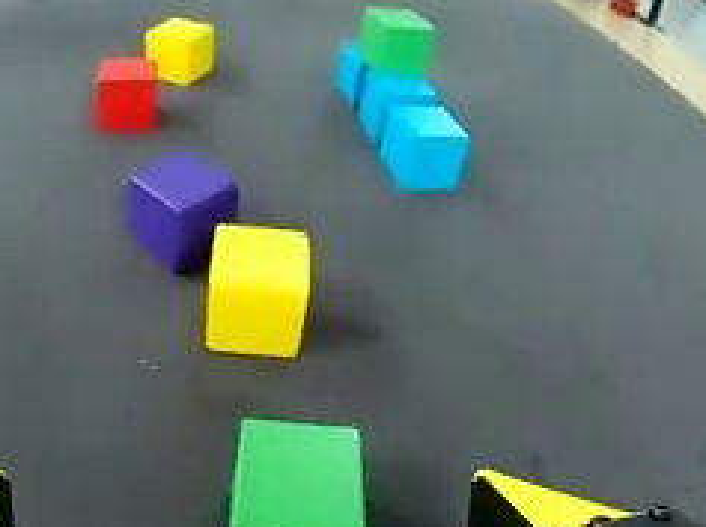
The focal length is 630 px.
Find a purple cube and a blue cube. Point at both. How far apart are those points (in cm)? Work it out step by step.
Purple cube: at (180, 195), depth ≈ 21.9 cm
Blue cube: at (427, 147), depth ≈ 27.7 cm
Gap in the image plane ≈ 10.8 cm
Depth gap = 27.7 - 21.9 = 5.8 cm
Total distance = √(gap in the image plane² + depth gap²) = √(10.8² + 5.8²) = 12.3 cm
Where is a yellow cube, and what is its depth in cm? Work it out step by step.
Position in the image: (260, 266)
Edge pixels: (251, 355), (263, 228)
Size in the image = √((263 - 251)² + (355 - 228)²) = 128 px
True size ≈ 4.1 cm
Distance = focal length · true size / size in the image = 630 · 4.1 / 128 = 20.2 cm
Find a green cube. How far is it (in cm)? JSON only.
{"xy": [299, 468], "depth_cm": 13.7}
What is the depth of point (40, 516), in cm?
15.2
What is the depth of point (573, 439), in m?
0.18
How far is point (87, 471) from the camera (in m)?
0.17
